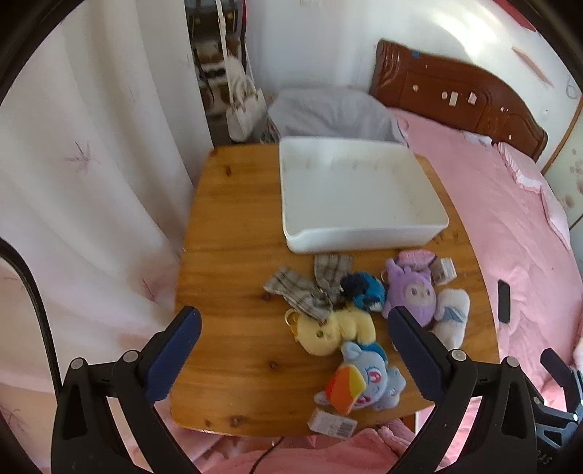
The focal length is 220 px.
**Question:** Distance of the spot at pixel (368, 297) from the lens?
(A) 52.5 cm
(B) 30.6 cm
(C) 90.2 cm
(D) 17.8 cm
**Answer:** B

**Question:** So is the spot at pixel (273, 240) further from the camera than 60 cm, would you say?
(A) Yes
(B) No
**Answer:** B

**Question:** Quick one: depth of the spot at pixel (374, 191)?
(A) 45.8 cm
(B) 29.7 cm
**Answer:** A

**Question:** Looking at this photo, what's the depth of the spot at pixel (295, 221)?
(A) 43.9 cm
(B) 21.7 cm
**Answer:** A

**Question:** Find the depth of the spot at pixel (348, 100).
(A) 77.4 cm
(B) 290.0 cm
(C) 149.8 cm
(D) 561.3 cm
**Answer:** A

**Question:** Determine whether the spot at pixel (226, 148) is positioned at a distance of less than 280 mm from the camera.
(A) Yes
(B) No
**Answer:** B

